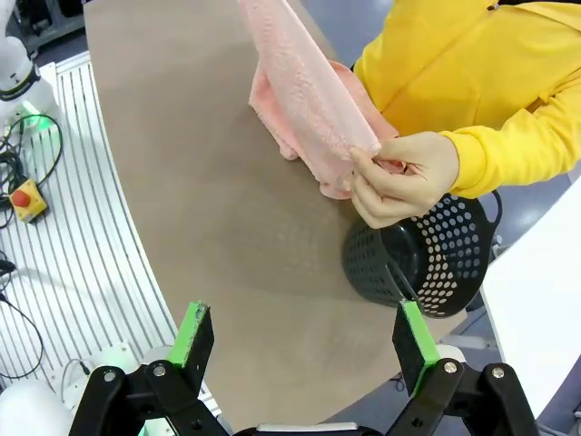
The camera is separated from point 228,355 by fifty-seven centimetres.
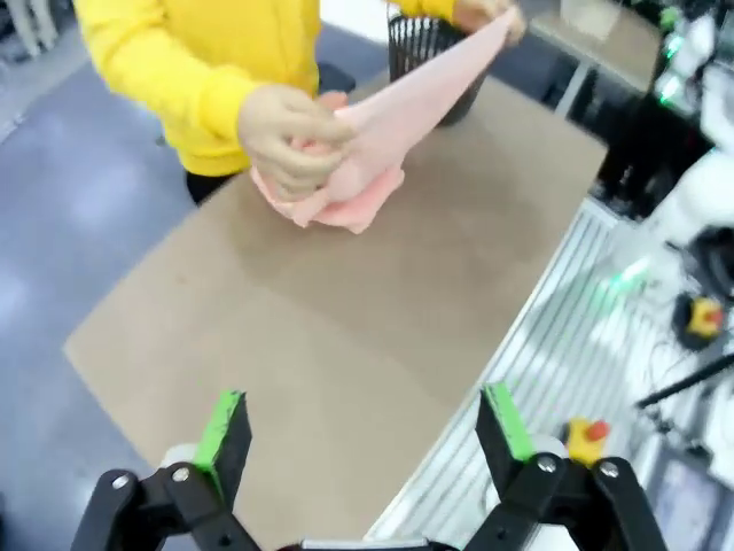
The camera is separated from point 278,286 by seventy centimetres.
